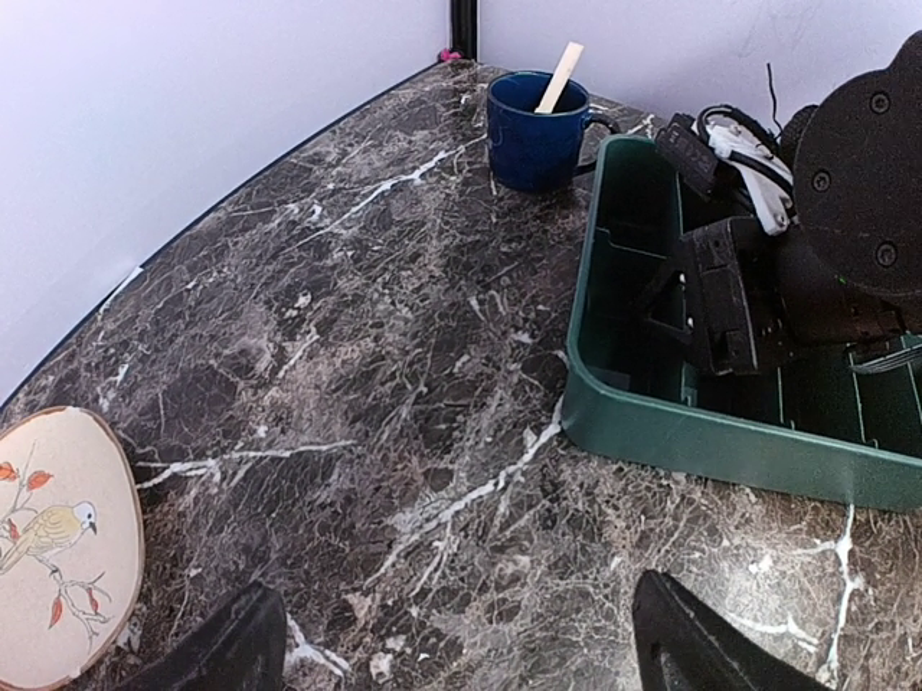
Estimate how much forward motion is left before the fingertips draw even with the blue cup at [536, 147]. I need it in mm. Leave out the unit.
356
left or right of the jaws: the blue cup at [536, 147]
right
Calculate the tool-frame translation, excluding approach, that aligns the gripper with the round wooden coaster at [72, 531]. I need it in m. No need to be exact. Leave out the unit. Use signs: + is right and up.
[-0.25, -0.13]
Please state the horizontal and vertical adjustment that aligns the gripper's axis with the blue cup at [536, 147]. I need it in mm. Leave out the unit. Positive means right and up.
[70, 80]
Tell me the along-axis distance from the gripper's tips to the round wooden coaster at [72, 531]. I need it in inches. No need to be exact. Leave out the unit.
4
